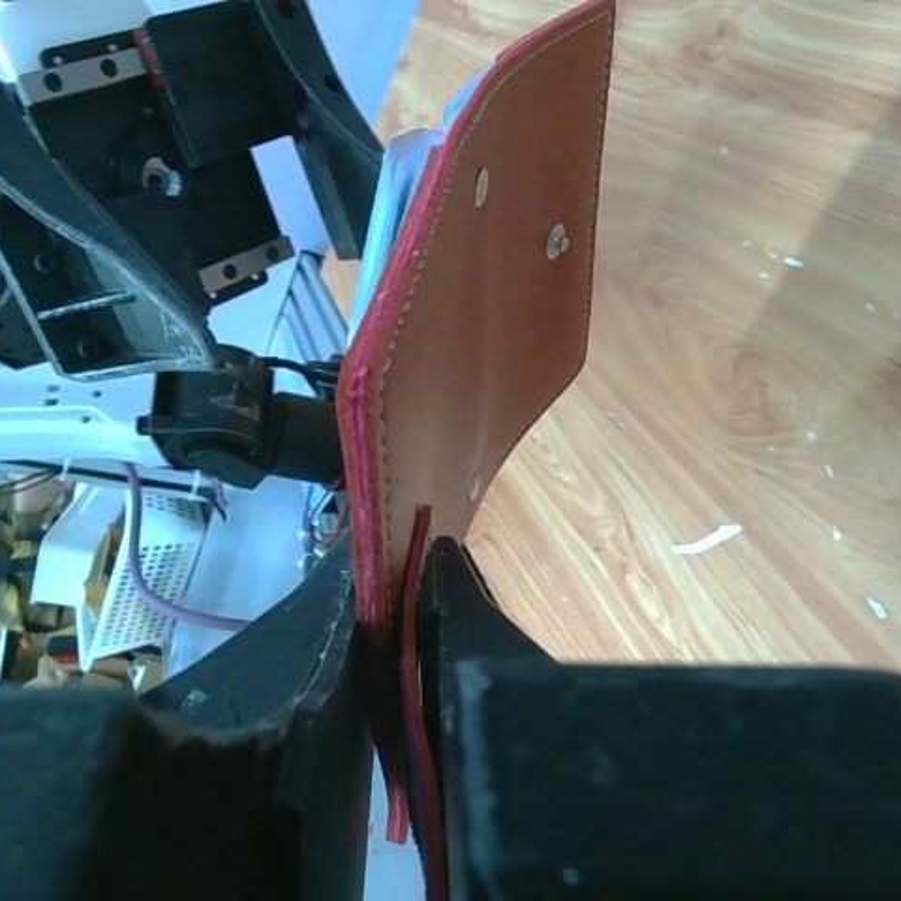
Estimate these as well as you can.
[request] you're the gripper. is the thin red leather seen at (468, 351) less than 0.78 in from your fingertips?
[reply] Nope
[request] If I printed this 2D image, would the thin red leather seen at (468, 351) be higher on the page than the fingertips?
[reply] Yep
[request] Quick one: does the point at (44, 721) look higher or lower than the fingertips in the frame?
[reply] Lower
